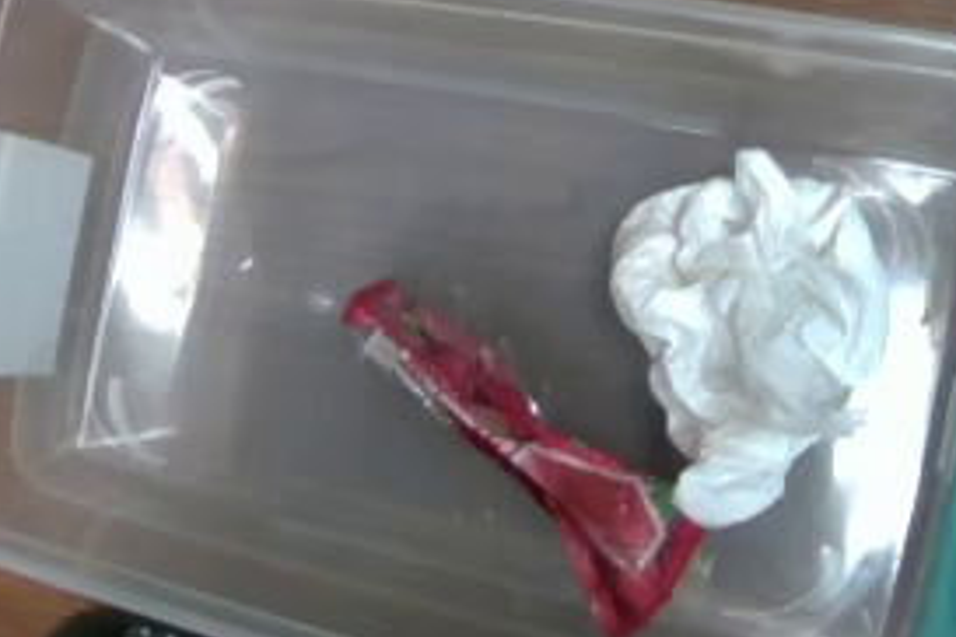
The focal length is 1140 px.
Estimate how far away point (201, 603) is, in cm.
33.8
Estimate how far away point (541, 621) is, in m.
0.381
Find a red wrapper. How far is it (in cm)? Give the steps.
Location: (628, 540)
Endpoints: (419, 305), (668, 598)
Size in the image = √((668 − 419)² + (598 − 305)²) = 385 px
Physical size ≈ 12.1 cm
Depth = focal length × physical size / size in the image = 1140 × 12.1 / 385 = 35.8 cm
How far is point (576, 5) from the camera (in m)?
0.290
